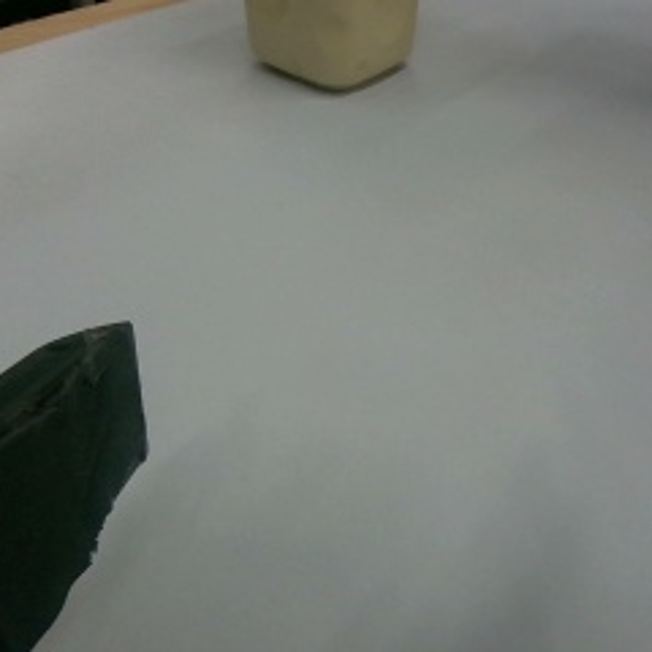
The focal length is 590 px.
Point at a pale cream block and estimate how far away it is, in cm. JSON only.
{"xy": [335, 42], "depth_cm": 31.6}
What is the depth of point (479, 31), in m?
0.427
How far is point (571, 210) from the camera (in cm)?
27.0
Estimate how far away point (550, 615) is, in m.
0.145
